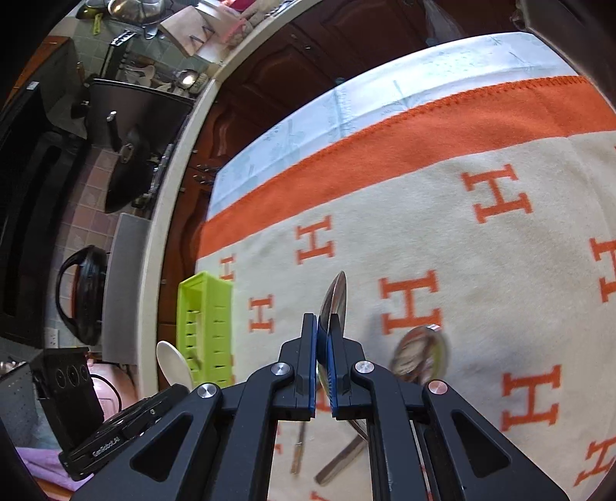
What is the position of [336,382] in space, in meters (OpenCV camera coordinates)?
(0.006, 0.039, 0.071)

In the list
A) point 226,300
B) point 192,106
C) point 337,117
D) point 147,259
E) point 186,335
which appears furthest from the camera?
point 192,106

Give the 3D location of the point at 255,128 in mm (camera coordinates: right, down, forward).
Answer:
(-234, -502, 745)

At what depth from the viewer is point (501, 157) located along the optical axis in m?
0.128

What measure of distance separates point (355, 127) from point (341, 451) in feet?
1.093

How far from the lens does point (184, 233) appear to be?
0.507 metres

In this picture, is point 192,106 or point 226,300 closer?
point 226,300

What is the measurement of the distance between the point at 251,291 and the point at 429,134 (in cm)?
26.3

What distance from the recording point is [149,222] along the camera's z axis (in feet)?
1.537

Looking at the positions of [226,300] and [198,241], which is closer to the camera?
[226,300]

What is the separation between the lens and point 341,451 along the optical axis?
0.535 feet

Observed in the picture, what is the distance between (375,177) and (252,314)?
0.679 feet

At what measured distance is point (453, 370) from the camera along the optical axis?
0.424 feet

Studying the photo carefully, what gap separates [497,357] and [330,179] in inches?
8.73

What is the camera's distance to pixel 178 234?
491mm

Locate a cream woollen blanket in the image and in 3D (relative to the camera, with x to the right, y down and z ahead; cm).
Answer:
(443, 231), at (9.1, -2.4, 15.5)

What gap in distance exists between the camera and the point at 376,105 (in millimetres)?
223

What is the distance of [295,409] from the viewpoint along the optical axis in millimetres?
64
